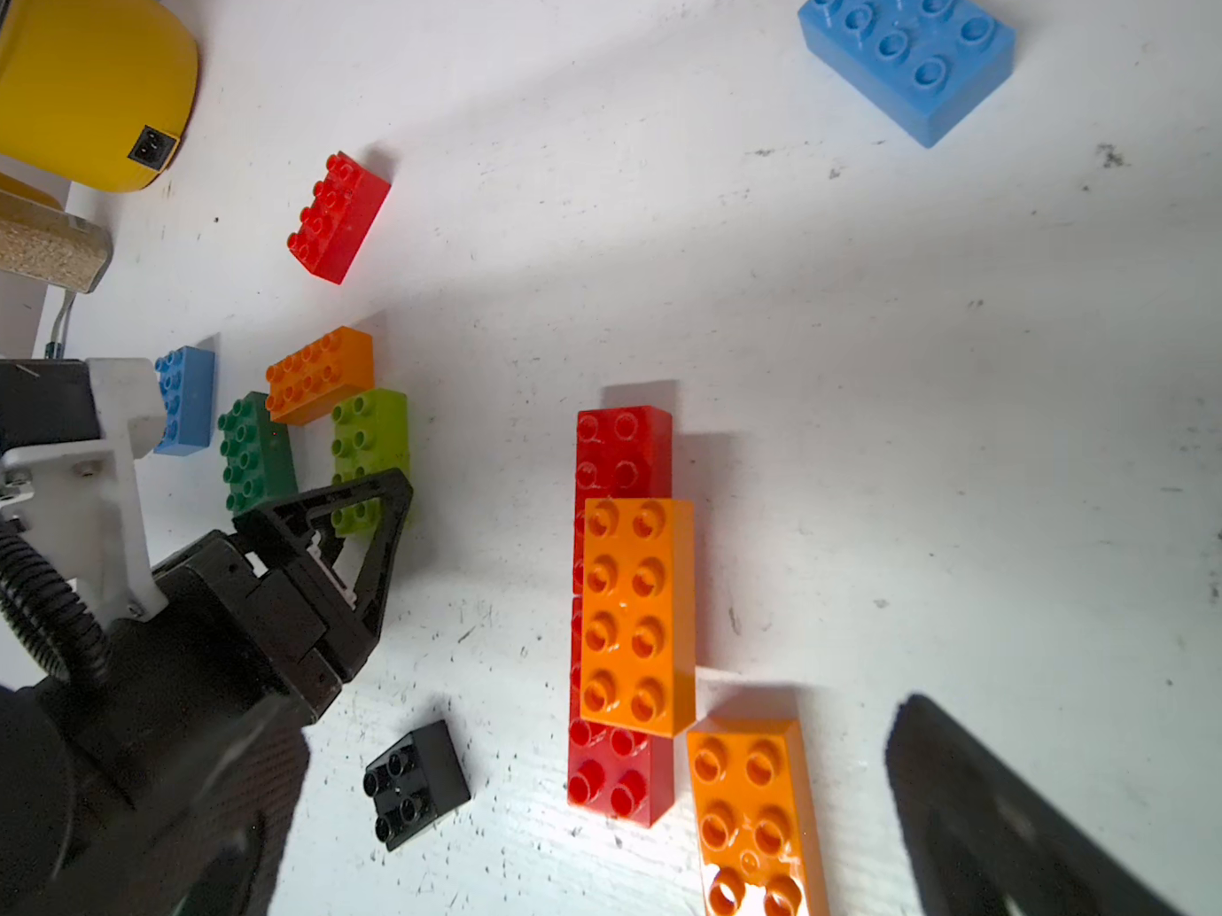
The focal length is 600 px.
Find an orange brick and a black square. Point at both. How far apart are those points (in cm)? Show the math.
Orange brick: at (639, 612), depth ≈ 18.4 cm
Black square: at (416, 783), depth ≈ 23.9 cm
Gap in the image plane ≈ 11.9 cm
Depth gap = 23.9 − 18.4 = 5.5 cm
Straight-line distance = √(gap in the image plane² + depth gap²) = √(11.9² + 5.5²) = 13.1 cm
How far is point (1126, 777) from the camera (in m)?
0.150
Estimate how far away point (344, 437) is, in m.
0.296
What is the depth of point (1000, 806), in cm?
7.0
